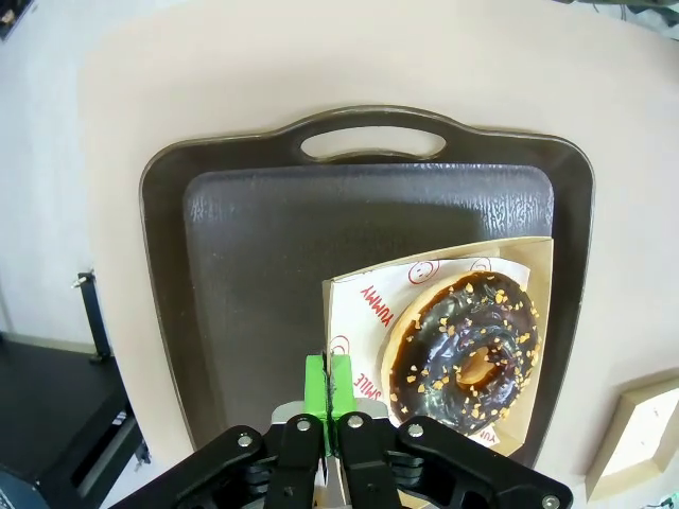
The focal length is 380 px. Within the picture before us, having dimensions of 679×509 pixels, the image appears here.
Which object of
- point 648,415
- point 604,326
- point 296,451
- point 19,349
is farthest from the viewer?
point 19,349

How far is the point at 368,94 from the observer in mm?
224

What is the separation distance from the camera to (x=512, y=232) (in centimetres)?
24.1

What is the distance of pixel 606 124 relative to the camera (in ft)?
0.722

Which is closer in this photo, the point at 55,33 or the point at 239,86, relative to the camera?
the point at 239,86

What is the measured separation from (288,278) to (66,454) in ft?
3.120

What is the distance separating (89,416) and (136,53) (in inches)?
41.05

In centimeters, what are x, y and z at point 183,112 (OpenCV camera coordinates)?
(-10.4, -9.8, 22.9)

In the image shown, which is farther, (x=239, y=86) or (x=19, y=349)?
(x=19, y=349)

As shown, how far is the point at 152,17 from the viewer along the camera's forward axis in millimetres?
210

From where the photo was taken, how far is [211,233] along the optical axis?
0.246 meters

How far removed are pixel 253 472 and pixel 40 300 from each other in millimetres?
1582

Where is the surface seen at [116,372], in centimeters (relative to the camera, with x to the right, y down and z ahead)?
(-74.2, 37.7, 109.6)

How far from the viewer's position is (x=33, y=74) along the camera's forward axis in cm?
94.0

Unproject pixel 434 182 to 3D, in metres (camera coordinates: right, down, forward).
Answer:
(0.060, -0.048, 0.234)

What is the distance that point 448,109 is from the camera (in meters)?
0.224

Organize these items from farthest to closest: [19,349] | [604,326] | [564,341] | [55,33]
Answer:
[19,349]
[55,33]
[604,326]
[564,341]

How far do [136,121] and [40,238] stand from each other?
1.296 metres

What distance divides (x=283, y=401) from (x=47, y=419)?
40.44 inches

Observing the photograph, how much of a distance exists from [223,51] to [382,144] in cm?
12.1

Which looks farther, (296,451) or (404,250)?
(404,250)

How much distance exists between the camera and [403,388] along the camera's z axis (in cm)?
16.0

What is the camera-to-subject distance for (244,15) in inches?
8.27
